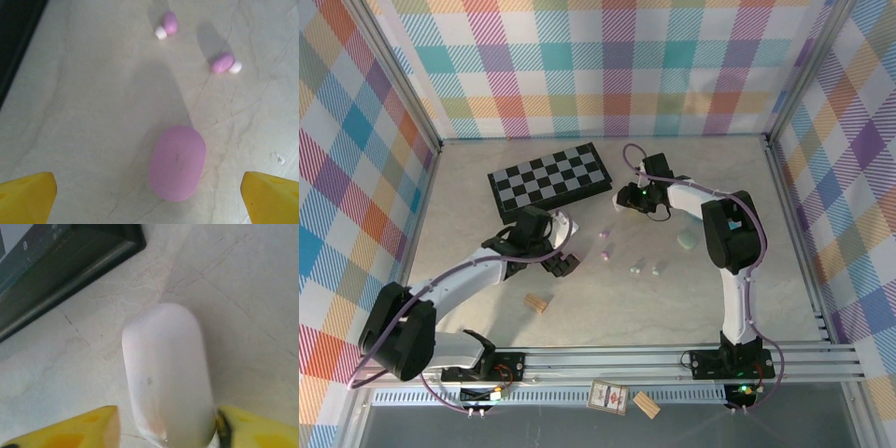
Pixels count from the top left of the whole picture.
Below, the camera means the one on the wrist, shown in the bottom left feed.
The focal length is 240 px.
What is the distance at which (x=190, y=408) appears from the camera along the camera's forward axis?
0.087m

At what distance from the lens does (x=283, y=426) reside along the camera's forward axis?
7.0 centimetres

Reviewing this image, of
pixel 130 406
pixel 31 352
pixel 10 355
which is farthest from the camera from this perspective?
pixel 10 355

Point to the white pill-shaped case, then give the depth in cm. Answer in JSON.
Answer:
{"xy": [165, 376], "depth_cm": 8.9}

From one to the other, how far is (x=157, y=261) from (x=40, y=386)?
14.7 centimetres

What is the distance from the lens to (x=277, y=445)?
0.229ft

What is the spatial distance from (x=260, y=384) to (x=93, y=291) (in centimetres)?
10.7

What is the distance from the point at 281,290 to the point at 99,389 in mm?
117

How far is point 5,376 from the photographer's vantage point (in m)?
0.242

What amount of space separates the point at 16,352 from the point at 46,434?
176 millimetres

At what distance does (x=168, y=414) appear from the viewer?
8.8 cm

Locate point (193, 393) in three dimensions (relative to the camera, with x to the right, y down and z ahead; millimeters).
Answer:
(16, 21, 88)

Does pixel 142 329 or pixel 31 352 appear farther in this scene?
pixel 31 352

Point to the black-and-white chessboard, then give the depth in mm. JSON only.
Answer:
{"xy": [32, 253], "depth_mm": 111}

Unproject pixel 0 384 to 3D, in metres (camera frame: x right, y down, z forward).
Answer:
(-0.149, 0.049, 0.250)

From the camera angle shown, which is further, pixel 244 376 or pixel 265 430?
pixel 244 376

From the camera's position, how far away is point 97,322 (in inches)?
5.88

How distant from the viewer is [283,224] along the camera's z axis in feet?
0.266

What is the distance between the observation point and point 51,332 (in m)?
0.183
